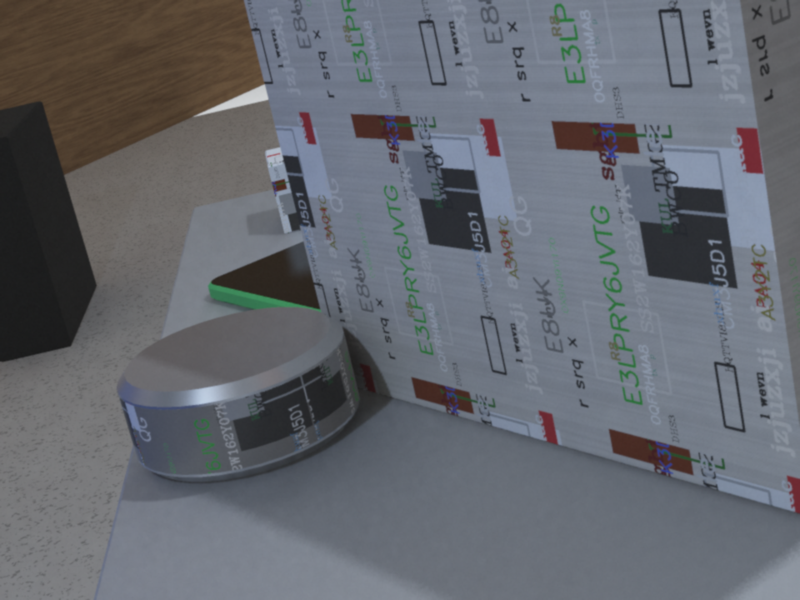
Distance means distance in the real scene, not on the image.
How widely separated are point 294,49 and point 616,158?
0.15m

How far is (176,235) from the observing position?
3553mm

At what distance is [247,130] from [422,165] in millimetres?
4261

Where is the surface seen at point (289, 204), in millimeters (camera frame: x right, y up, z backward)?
(-61, 52, -796)

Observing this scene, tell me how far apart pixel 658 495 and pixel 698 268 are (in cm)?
7.4

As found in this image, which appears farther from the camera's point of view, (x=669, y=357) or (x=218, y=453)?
(x=218, y=453)

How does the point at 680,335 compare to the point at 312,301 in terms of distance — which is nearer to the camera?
the point at 680,335

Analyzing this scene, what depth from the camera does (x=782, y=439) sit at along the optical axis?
1.287 feet

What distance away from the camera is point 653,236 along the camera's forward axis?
0.40 metres

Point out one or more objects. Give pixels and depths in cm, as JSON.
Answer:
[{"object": "can", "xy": [239, 394], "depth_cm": 49.0}]

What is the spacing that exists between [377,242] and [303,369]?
0.171 ft

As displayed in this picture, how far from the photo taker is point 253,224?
2.748 ft

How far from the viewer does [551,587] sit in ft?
1.28

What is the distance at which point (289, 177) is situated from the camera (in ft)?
1.77

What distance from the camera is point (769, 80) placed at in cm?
36.1

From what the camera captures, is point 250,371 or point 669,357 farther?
point 250,371

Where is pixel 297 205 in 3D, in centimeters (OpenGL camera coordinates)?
(-3.9, 3.6, -54.4)

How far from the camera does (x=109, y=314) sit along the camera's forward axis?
9.936 ft
